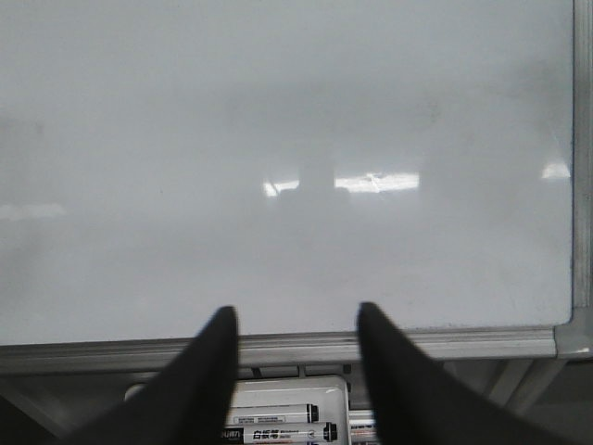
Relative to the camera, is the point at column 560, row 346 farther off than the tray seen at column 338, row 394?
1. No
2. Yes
1

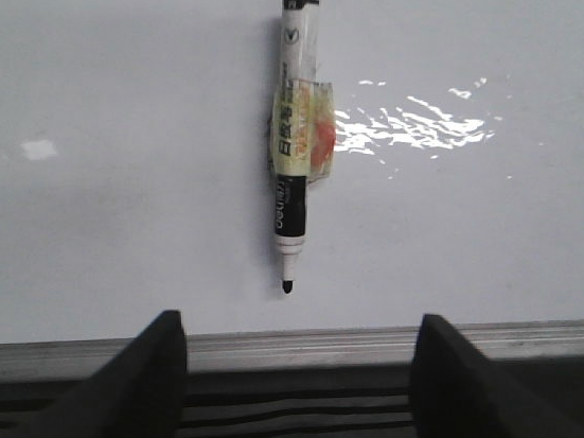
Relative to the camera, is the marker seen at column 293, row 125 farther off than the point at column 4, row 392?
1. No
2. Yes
1

